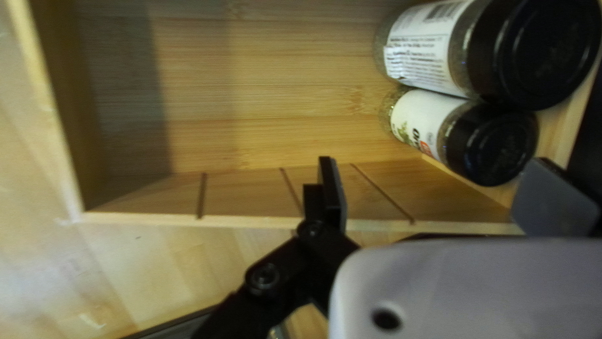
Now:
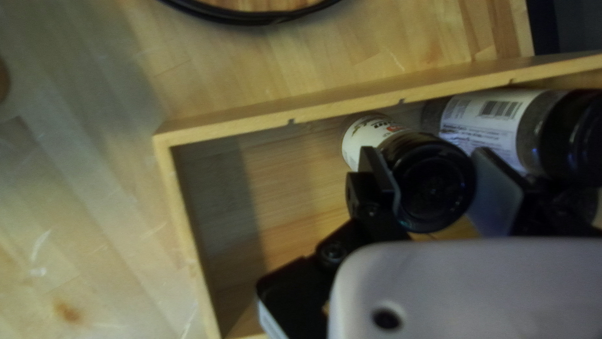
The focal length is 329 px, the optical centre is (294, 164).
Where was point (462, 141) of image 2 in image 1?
[403, 56]
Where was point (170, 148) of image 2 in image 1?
out of view
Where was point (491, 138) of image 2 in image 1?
[427, 47]
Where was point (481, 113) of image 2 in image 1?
[426, 18]
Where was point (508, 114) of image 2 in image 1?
[449, 14]
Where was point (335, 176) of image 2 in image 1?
[262, 80]
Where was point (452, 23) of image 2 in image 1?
out of view
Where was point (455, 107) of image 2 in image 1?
[406, 17]
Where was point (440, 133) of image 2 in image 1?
[385, 48]
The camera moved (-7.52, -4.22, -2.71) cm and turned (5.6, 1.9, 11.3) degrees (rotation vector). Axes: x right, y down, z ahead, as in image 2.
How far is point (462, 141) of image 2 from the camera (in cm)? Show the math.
In image 1: (403, 56)
Lens distortion: small
Corrected for the turn = (403, 56) rotated by (-5.6, -1.9, -11.3) degrees = (369, 74)
Shift in x = 369 − 462 = -93 px
Pixels from centre = 369 − 294 = 75 px
Depth = (focal length × move right − pixels from centre × move ahead) ÷ shift = (329 × (-7.52) − 75 × (-2.71)) ÷ (-93) = (-2474.08 − (-203.25)) ÷ (-93) = -2270.83 ÷ (-93) = 24.4 cm
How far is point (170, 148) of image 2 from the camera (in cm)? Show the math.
In image 1: out of view, so can't triangulate
Depth by eye ≈ 18.1 cm
